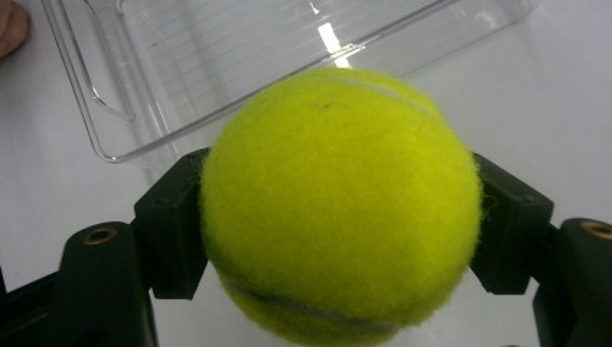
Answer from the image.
(1) How far back from the lens is the tennis ball near (339,207) (cm)? Digits only.
Solution: 6.0
(2) Where along the depth axis is the point at (123,151), counting from the camera (cm)? Digits only.
Solution: 21.3
(3) Quick one: the point at (364,132) or the point at (129,119), which is farther out from the camera?
Solution: point at (129,119)
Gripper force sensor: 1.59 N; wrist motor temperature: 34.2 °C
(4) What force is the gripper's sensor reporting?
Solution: The gripper force sensor reads 1.59 N.
(5) I'm checking: the tray near (116,138) further than 50 cm from the camera?
Solution: No.
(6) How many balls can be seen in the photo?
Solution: Just one
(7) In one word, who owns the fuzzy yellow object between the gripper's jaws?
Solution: Unknown
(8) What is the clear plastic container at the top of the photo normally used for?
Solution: Holding or storing items
